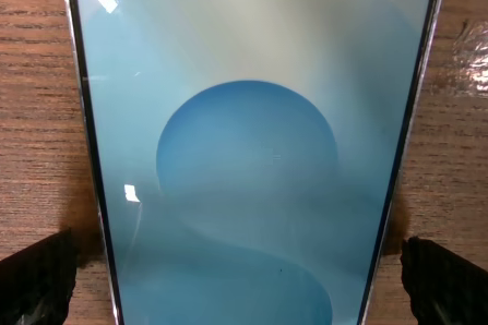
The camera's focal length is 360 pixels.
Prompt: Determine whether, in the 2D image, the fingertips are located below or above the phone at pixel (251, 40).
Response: The fingertips appear below the phone at pixel (251, 40) in the 2D image.

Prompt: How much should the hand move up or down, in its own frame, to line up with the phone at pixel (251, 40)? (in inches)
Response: A correction of 2.2 inches up.

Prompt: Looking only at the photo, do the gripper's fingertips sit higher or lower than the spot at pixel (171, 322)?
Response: The gripper's fingertips are higher in the photo.

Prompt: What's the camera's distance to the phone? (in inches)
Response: Somewhere near 2.9 inches.

